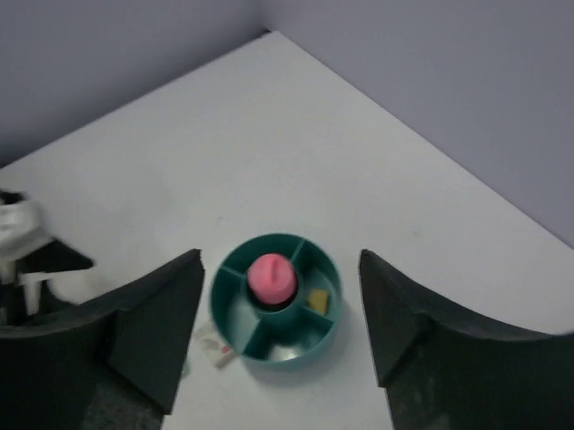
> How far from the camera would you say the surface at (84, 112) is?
Its depth is about 29 in.
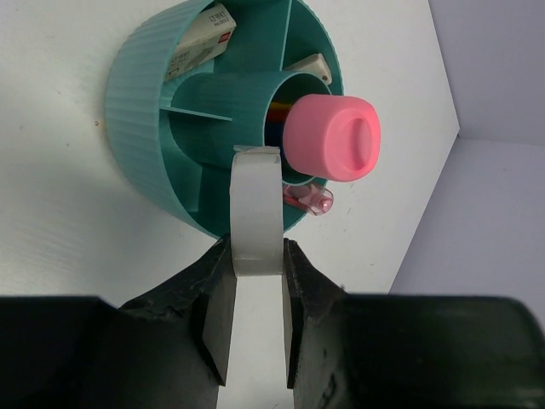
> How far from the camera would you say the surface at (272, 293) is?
Its depth is about 16 in.
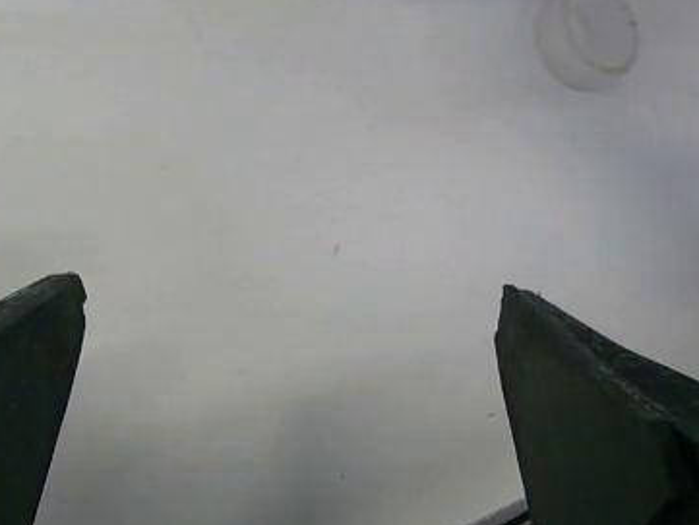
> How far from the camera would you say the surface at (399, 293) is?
Its depth is about 11 in.
